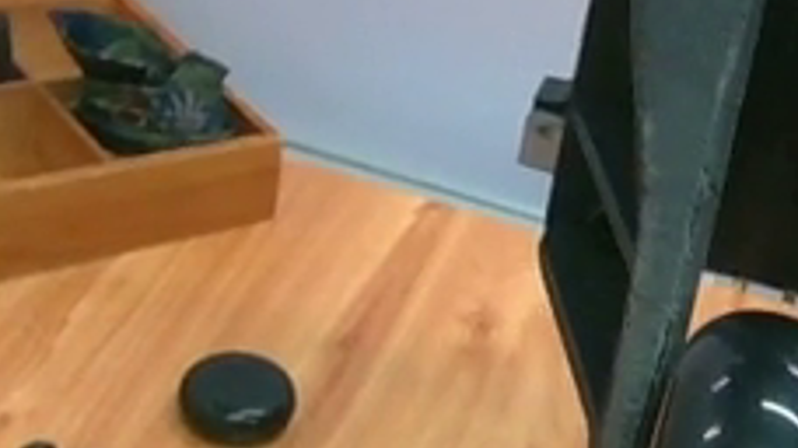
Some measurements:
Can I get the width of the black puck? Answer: 47 millimetres.
